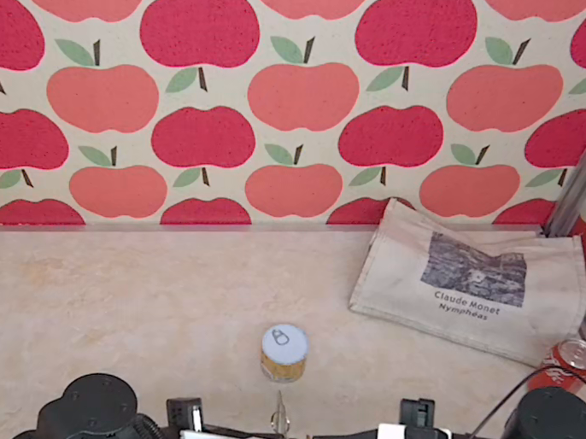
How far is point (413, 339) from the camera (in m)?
1.072
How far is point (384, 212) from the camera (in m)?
1.186
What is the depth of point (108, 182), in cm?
120.8
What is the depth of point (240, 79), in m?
1.043
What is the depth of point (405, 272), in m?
1.068
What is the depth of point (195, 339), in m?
1.075
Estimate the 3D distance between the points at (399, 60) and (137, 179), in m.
0.517
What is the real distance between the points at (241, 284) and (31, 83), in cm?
50.1
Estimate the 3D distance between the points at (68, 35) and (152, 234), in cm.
40.2
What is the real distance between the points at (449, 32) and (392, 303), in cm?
44.6
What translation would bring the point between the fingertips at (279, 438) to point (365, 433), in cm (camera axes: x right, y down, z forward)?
7.3, -1.4, -4.1
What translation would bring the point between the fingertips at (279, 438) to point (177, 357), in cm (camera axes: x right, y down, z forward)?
-13.2, -2.7, 45.5
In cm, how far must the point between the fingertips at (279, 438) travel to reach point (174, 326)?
52.3
